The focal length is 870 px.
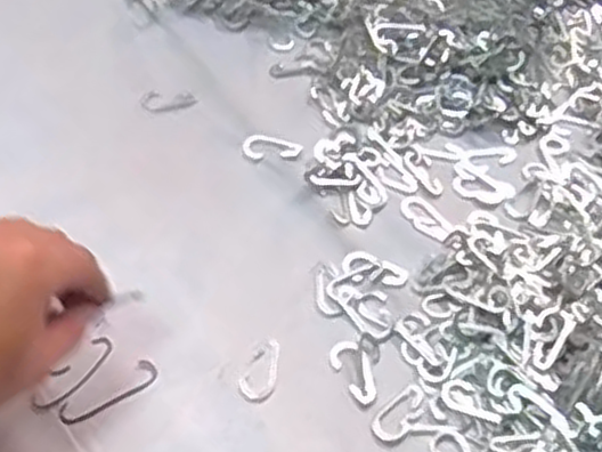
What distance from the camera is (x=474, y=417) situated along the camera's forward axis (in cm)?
45.3

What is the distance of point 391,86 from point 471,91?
55mm

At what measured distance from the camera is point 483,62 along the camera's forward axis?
0.611 m

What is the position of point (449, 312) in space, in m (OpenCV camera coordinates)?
(0.082, 0.048, 0.490)

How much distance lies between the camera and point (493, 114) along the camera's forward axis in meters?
0.603

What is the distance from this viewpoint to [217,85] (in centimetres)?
60.1

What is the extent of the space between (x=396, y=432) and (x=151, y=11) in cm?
36.3

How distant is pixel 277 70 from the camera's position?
61.2 cm

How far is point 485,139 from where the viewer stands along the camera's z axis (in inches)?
23.30

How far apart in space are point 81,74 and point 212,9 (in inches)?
4.51

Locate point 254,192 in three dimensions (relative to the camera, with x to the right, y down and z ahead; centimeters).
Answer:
(-2.9, -2.1, 54.0)

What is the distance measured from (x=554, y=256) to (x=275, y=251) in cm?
16.3

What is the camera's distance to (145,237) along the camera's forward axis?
1.679ft

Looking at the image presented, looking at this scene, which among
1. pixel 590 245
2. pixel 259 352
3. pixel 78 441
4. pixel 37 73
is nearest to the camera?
pixel 78 441

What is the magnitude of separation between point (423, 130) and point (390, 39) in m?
0.080

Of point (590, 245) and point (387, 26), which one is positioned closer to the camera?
point (590, 245)

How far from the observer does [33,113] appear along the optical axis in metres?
0.562

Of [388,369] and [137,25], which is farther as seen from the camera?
[137,25]

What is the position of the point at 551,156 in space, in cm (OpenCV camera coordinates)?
(16.4, -4.5, 58.5)

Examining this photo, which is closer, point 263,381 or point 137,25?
point 263,381

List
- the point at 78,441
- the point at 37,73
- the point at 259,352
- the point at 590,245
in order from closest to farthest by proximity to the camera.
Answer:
the point at 78,441, the point at 259,352, the point at 590,245, the point at 37,73

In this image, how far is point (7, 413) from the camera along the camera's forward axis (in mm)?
426

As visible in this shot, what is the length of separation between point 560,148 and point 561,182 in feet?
0.101
